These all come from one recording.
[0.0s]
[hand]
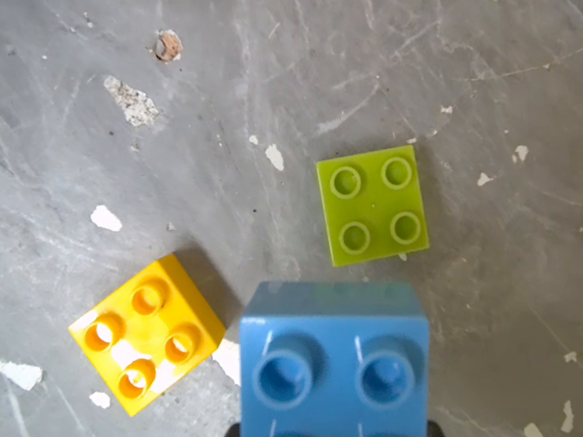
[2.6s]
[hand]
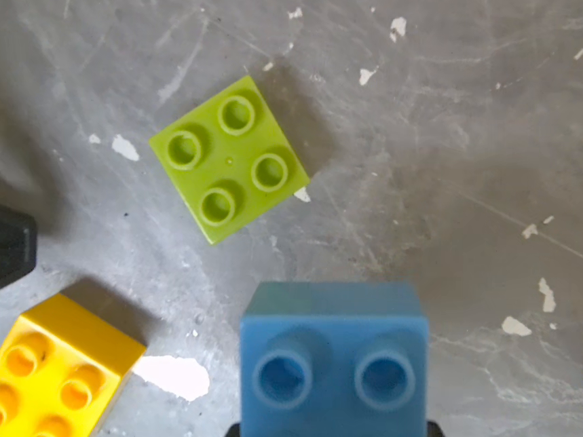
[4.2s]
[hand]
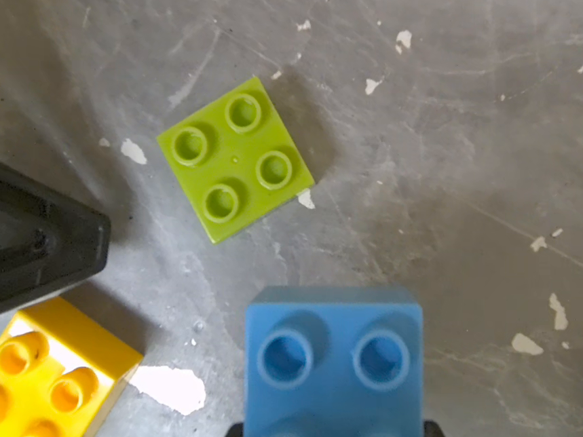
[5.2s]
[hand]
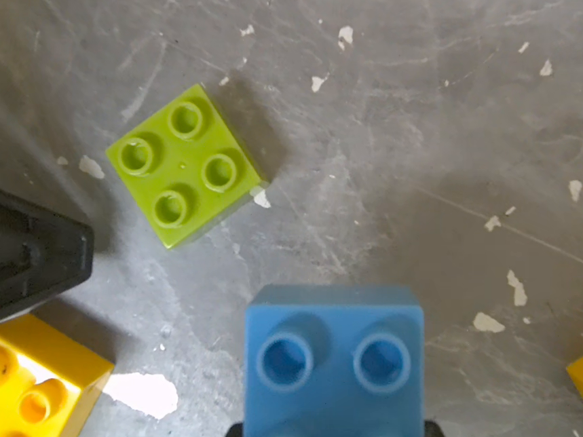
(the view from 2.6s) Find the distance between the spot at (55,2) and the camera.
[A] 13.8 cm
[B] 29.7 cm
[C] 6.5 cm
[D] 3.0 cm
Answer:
[A]
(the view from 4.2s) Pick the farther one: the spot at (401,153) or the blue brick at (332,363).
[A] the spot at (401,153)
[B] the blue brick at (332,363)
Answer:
[A]
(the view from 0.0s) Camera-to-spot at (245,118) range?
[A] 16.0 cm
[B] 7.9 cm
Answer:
[A]
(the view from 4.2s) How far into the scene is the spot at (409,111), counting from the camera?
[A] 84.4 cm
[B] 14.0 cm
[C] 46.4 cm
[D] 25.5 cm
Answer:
[B]
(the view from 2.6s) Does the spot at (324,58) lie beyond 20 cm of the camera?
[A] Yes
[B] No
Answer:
[B]
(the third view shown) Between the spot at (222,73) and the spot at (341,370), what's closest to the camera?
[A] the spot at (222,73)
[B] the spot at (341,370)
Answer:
[B]
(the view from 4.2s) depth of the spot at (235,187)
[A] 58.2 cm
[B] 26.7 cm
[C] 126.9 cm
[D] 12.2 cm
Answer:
[D]
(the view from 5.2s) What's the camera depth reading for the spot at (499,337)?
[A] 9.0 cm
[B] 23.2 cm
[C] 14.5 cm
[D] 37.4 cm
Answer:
[C]
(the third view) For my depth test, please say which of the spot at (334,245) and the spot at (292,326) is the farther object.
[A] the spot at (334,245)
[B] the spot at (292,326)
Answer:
[A]
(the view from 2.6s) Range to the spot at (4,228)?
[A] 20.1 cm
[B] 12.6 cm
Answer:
[B]
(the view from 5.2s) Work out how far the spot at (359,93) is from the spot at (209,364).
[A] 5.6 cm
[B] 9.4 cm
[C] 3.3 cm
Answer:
[B]
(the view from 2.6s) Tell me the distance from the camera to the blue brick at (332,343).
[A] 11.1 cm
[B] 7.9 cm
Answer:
[B]
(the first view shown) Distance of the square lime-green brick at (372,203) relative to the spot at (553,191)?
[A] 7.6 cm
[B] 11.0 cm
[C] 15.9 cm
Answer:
[A]
